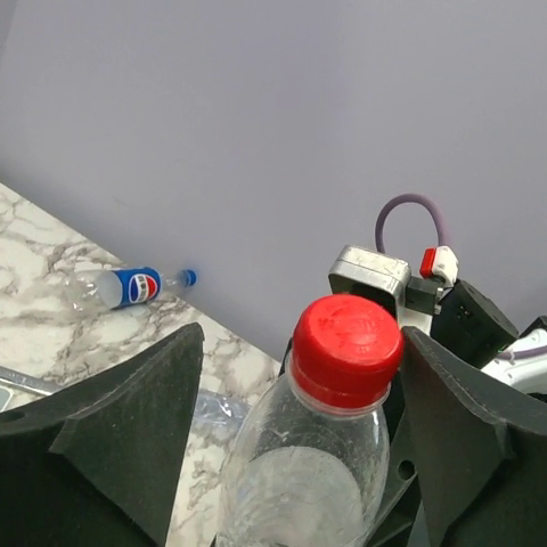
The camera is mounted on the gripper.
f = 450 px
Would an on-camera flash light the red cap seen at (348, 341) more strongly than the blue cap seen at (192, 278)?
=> yes
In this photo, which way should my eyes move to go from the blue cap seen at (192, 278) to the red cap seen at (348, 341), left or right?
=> right
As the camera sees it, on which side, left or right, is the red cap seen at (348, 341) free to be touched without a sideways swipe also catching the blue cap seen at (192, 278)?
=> right
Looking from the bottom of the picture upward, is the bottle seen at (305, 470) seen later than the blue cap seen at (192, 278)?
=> no
